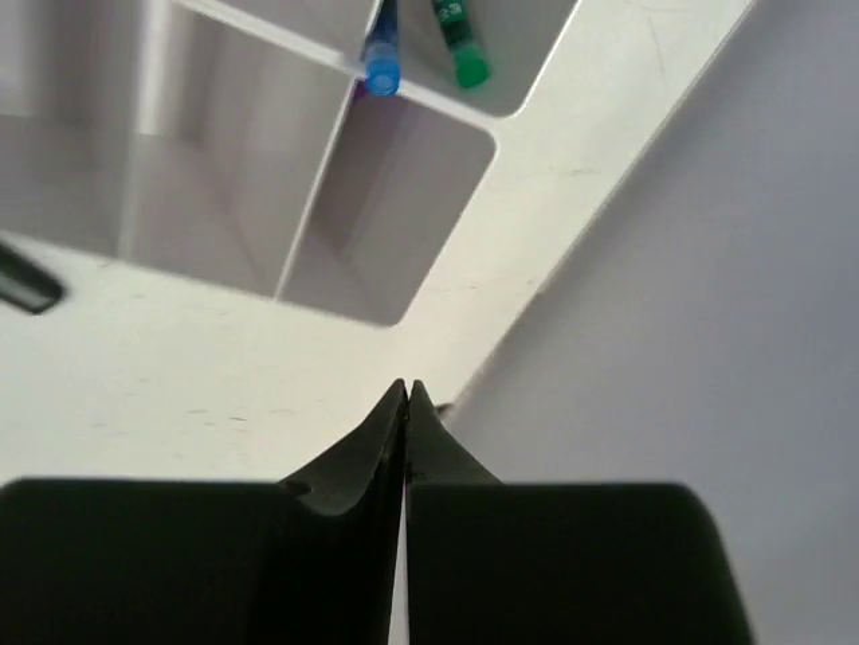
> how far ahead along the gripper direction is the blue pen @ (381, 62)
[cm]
about 7.1cm
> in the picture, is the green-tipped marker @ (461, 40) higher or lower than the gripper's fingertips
higher
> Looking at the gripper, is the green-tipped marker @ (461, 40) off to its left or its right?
right
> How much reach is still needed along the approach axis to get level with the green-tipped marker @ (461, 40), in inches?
about 4.0in
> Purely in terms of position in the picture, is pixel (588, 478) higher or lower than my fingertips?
lower
